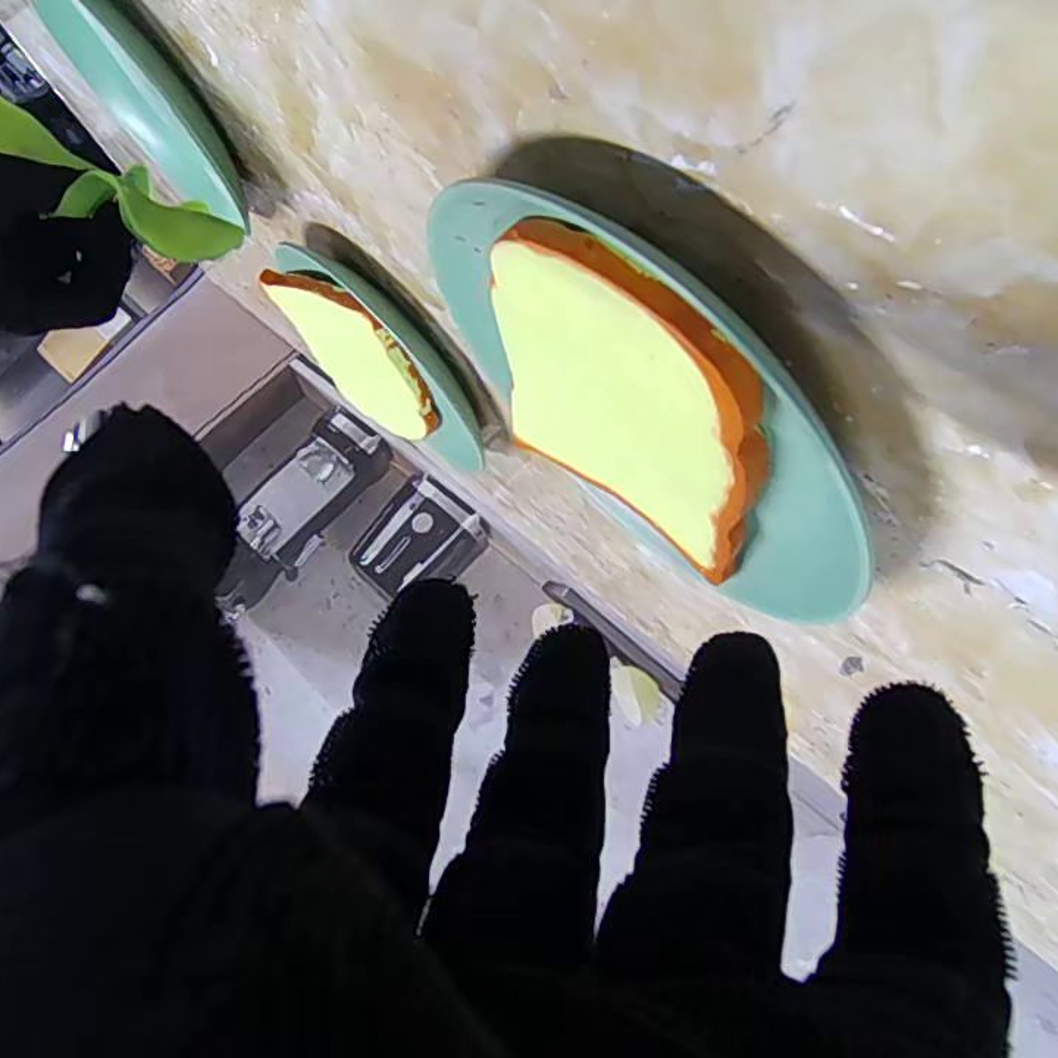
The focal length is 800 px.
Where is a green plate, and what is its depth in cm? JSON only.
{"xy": [801, 578], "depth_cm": 25.8}
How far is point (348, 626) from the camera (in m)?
0.726
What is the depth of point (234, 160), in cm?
46.5
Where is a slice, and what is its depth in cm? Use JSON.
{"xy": [638, 394], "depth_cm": 23.8}
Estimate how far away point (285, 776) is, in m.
0.694
